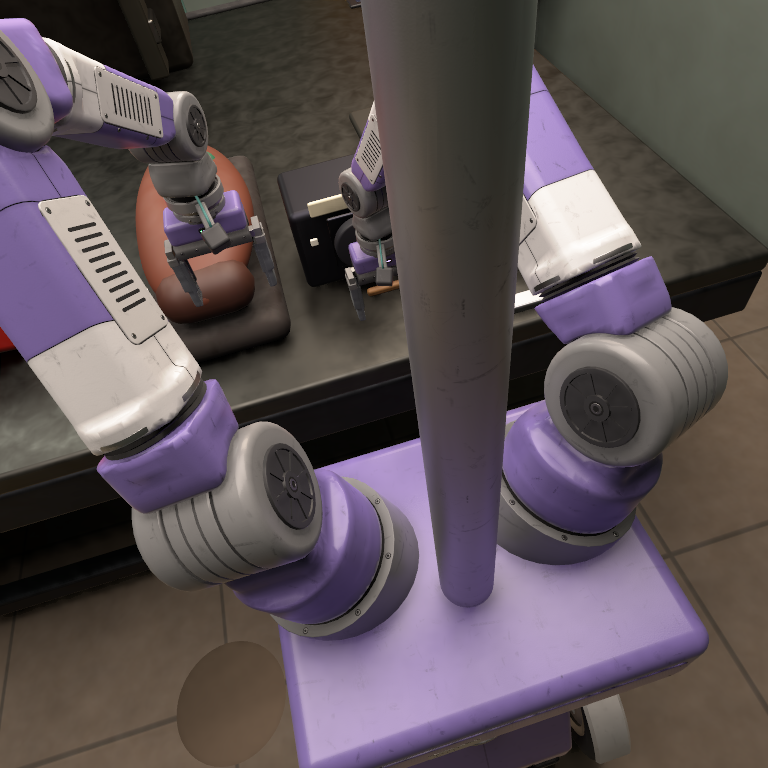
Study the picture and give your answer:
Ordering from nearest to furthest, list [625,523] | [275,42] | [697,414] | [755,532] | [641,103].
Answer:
1. [697,414]
2. [625,523]
3. [755,532]
4. [275,42]
5. [641,103]

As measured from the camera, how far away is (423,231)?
0.684 feet

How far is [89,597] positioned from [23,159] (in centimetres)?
164.1

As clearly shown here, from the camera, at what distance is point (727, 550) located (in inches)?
59.45

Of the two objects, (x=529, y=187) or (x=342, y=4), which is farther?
(x=342, y=4)

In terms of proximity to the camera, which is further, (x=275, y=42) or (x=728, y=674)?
(x=275, y=42)

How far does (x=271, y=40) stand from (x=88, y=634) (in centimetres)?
202.3

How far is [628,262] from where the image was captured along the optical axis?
44.2 centimetres

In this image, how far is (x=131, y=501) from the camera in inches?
15.82

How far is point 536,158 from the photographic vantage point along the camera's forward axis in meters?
0.455

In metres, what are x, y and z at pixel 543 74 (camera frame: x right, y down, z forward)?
(0.457, -0.886, 1.633)

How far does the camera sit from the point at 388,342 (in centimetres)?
106.1

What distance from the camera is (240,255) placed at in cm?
104.5

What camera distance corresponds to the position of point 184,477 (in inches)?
15.18

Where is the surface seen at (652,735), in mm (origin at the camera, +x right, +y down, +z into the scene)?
(603, 789, 1281)

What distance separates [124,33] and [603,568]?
6.922 feet

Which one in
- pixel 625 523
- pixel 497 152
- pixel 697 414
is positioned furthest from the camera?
pixel 625 523

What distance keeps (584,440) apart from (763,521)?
55.67 inches

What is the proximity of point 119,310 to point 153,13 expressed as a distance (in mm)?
1889

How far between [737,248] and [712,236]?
0.173ft

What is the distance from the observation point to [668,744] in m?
1.268

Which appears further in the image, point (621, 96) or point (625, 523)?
point (621, 96)

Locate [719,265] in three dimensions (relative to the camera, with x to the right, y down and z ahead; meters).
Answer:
(0.635, -0.224, 1.080)
